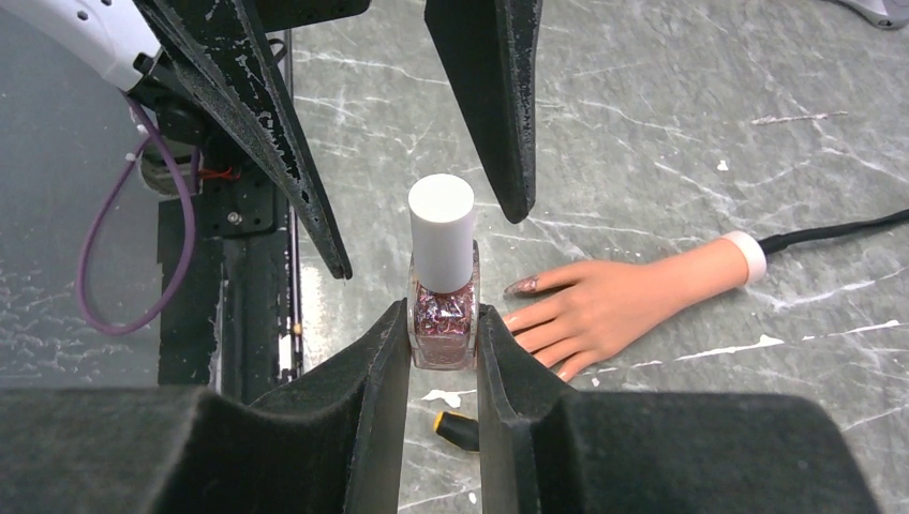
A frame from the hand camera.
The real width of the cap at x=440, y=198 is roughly 0.6 inches.
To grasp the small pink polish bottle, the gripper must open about 0.7 inches.
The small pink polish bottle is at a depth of 5.0 inches.
